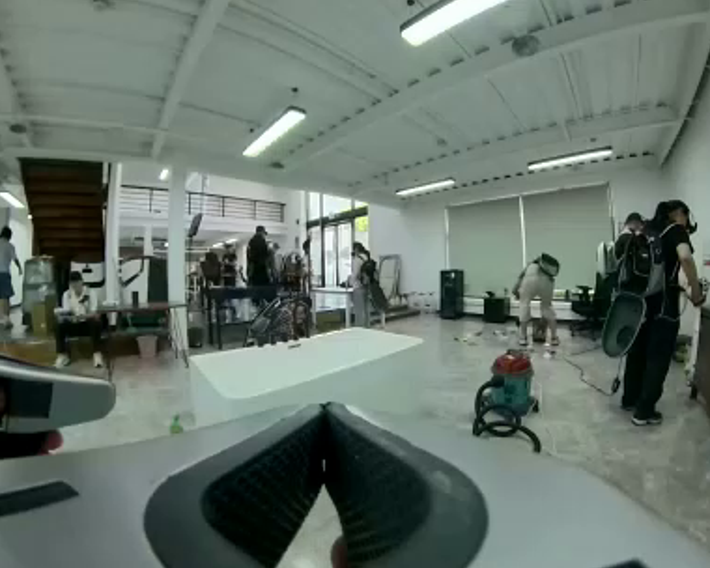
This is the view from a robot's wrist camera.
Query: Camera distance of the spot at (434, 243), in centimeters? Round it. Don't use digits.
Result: Five hundred ninety-eight centimetres.
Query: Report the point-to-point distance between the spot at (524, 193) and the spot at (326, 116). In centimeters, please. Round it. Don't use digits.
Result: Four hundred eleven centimetres.
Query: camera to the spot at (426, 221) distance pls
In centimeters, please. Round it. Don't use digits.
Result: Five hundred ninety-eight centimetres.
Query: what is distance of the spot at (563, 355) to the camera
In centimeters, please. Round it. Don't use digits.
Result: Three hundred fifteen centimetres.
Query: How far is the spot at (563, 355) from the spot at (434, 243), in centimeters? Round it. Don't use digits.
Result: Three hundred forty-six centimetres.
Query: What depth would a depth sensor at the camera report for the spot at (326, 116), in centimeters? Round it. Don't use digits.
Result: Three hundred five centimetres.
